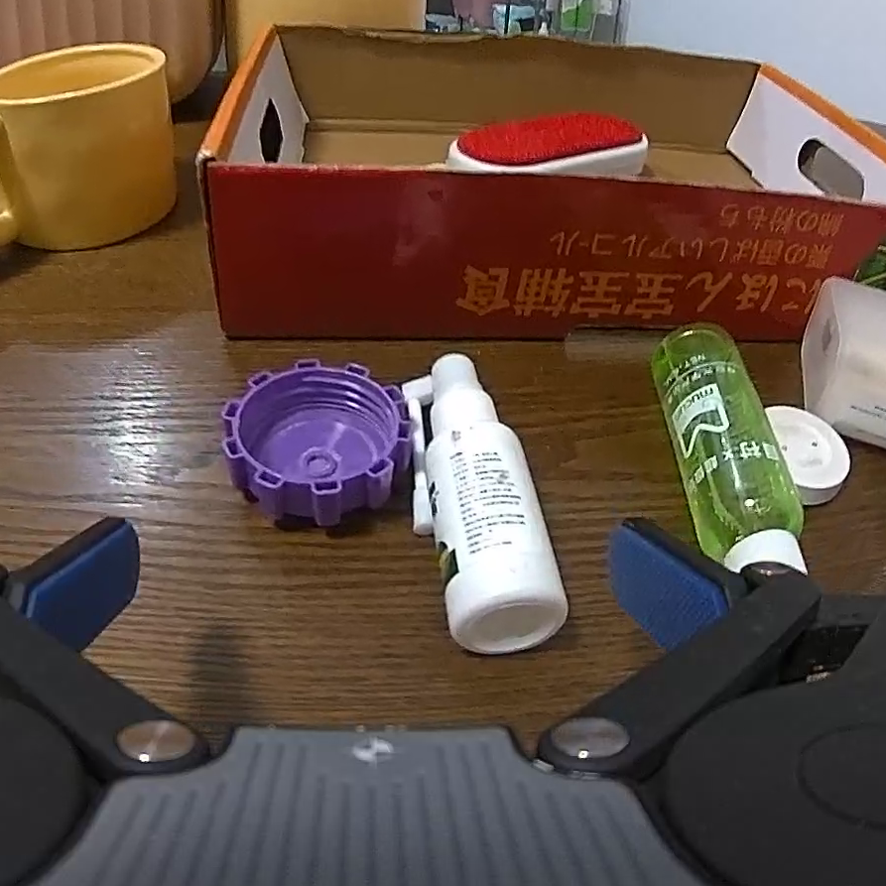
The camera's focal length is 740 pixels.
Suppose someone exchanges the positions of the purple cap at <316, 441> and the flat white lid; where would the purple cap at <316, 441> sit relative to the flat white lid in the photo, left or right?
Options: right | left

right

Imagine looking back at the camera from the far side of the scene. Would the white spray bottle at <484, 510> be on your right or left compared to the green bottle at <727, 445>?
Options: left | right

right

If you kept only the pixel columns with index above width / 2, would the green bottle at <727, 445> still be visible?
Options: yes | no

yes

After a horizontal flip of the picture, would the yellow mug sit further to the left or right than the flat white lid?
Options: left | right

right

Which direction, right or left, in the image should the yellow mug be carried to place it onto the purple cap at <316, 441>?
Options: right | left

right

